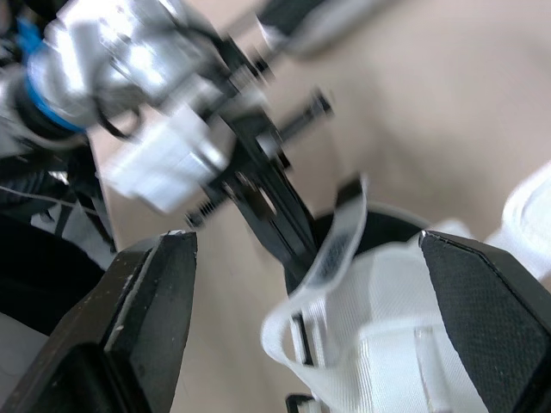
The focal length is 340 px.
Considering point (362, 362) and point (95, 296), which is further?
point (362, 362)

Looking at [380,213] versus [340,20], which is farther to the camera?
[340,20]

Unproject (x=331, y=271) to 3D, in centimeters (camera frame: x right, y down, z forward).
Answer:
(2.6, 3.0, 16.0)

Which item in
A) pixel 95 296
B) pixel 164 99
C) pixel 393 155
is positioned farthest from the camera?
pixel 393 155

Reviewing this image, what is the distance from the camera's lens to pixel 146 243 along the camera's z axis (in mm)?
83

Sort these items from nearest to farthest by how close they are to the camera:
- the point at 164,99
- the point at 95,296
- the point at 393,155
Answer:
the point at 95,296 < the point at 164,99 < the point at 393,155

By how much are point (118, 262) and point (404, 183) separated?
0.626ft

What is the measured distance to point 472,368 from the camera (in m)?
0.08

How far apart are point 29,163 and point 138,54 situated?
0.627 ft

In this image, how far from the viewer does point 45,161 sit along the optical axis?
29.4cm

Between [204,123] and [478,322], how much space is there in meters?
0.10

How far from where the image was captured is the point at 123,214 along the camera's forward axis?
12.79 inches

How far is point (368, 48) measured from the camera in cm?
26.9

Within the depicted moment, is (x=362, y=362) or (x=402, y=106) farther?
(x=402, y=106)

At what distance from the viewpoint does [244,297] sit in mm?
236

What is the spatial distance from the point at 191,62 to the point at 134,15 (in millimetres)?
38

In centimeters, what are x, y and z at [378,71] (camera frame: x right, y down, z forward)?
(7.8, -10.5, 25.8)

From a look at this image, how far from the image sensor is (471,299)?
0.254 ft

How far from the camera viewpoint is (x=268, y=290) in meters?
0.23

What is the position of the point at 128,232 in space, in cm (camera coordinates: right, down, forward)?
(-13.8, 2.3, 31.3)

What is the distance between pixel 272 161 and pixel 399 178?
0.10 m

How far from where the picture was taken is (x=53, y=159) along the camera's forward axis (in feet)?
0.99
